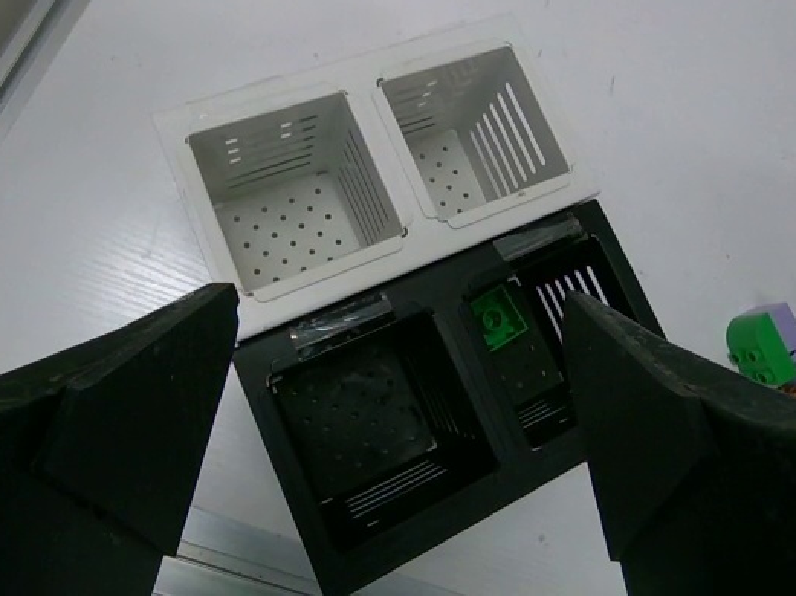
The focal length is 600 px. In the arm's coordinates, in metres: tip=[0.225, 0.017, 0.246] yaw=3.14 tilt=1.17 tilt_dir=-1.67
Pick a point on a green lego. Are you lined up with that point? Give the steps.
Green lego: at (758, 350)
Spot straight below the gripper: (345, 344)
Error right in the picture ≈ 0.299 m
Error up in the picture ≈ 0.013 m
Picture right, in the arm's axes = (cos(yaw), sin(yaw)) = (cos(3.14), sin(3.14)) = (-1.000, 0.002)
Picture up, in the arm's axes = (-sin(yaw), cos(yaw)) = (-0.002, -1.000)
Move = error right * picture right + error up * picture up = 0.299 * (-1.000, 0.002) + 0.013 * (-0.002, -1.000) = (-0.299, -0.012) m
Target = tip + move = (0.225, 0.017) + (-0.299, -0.012) = (-0.074, 0.005) m
Distance to move = sqrt((-0.299)^2 + (-0.012)^2) = 0.299 m
Lined up (within 0.02 m)? 0.299 >= 0.02, so no
